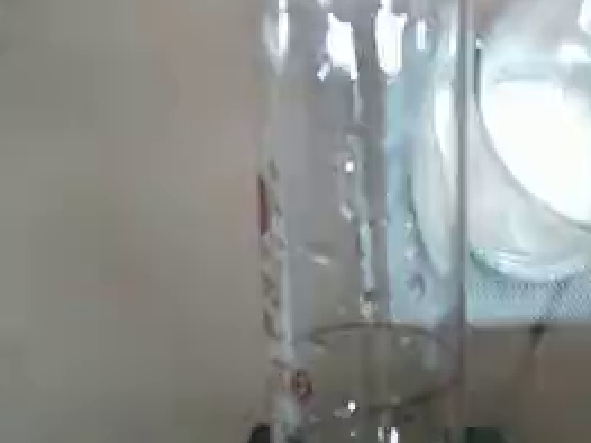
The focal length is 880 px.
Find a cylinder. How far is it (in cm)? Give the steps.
Position in the image: (365, 30)
Edge pixels: (269, 333), (462, 331)
Span in the image = √((462 − 269)² + (333 − 331)²) = 193 px
Real span ≈ 2.7 cm
Distance from the camera = focal length × real span ÷ span in the image = 880 × 2.7 ÷ 193 = 12.3 cm
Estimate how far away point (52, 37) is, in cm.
50.0
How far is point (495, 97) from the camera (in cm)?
27.1
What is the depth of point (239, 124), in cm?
50.4
